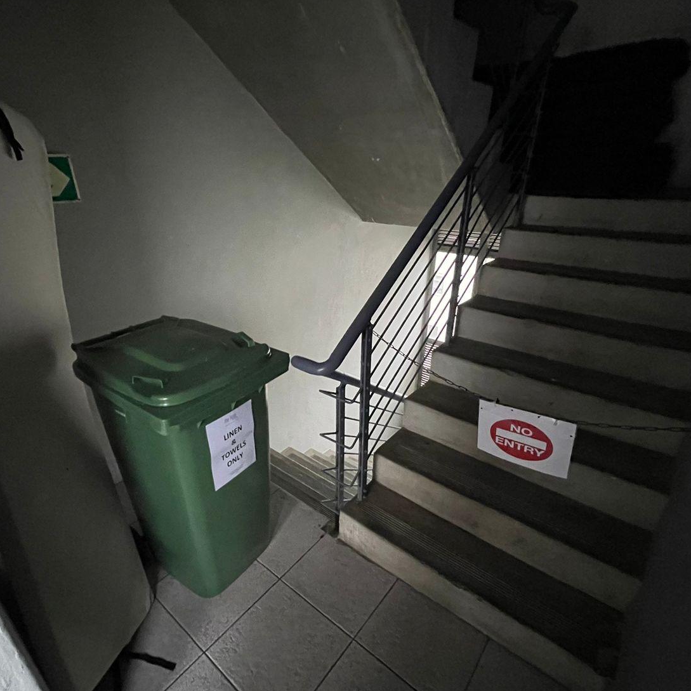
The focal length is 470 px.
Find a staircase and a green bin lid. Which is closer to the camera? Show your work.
Staircase: at (568, 363), depth ≈ 207.1 cm
Green bin lid: at (175, 361), depth ≈ 151.8 cm
Comparison: 151.8 < 207.1
Closer: green bin lid
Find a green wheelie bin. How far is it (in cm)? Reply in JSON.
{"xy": [189, 440], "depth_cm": 148.0}
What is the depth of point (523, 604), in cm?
167.5
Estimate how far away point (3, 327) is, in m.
1.344
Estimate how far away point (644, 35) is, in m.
2.620
